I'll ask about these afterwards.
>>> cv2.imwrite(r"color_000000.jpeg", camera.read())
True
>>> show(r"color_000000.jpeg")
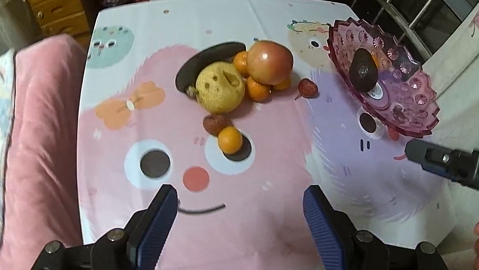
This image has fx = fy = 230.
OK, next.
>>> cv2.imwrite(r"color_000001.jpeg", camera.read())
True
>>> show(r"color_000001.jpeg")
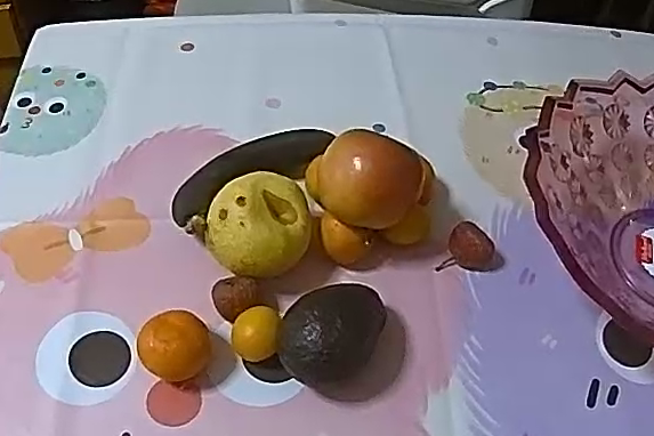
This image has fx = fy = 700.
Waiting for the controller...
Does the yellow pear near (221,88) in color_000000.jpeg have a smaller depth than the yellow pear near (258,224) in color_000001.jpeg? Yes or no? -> Yes.
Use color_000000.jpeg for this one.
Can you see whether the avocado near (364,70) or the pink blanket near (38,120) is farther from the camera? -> The pink blanket.
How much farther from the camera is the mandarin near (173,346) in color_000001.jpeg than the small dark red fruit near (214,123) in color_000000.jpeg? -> 10.9 centimeters.
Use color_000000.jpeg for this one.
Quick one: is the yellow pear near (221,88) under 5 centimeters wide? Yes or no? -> No.
